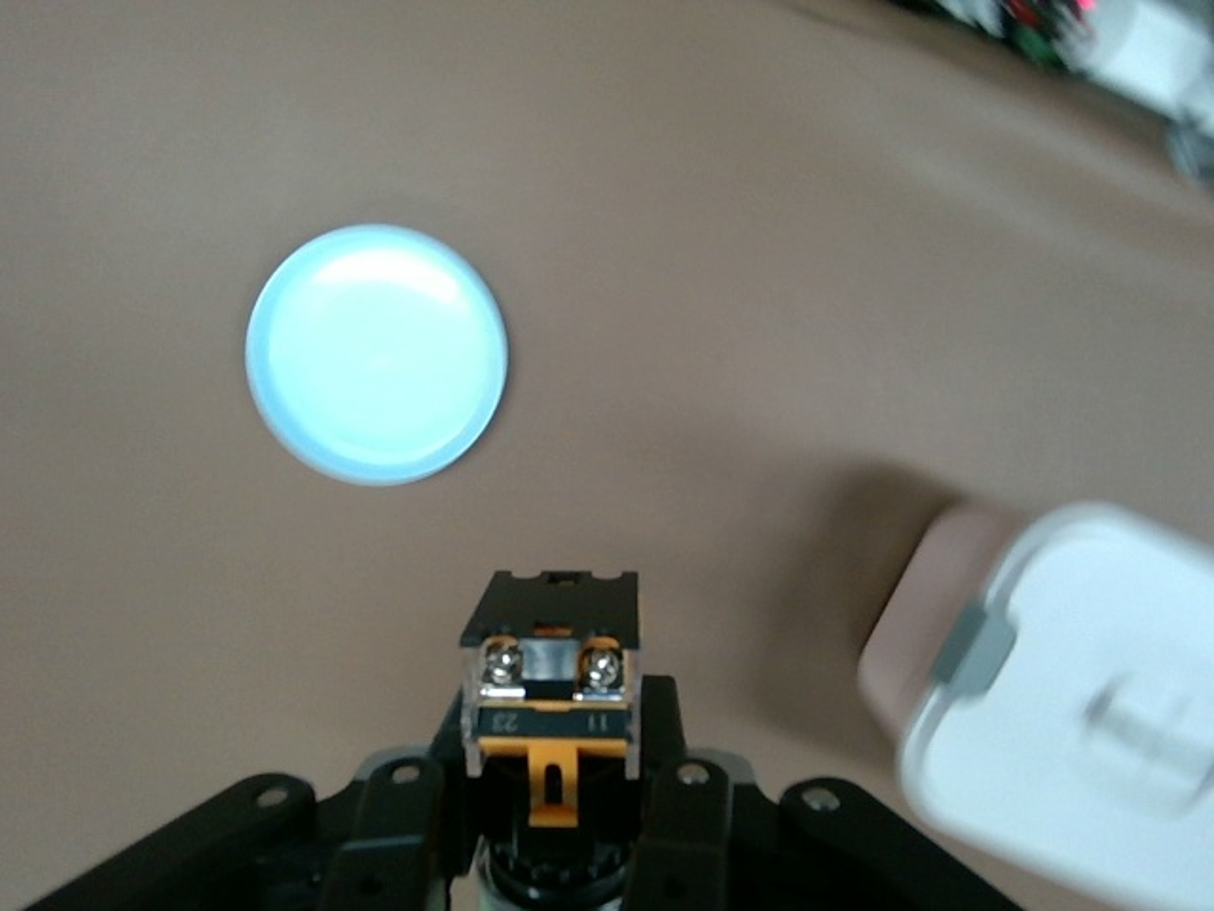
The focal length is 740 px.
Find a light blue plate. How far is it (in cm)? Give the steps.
Pixel: (376, 333)
Endpoints: (284, 262), (469, 447)
Apparent span = √((469 − 284)² + (447 − 262)²) = 262 px
True span ≈ 18.8 cm
Depth = focal length × true span ÷ apparent span = 740 × 18.8 ÷ 262 = 53.1 cm
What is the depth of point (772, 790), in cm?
65.1
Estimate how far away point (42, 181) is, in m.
0.52
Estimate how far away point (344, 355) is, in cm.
55.2
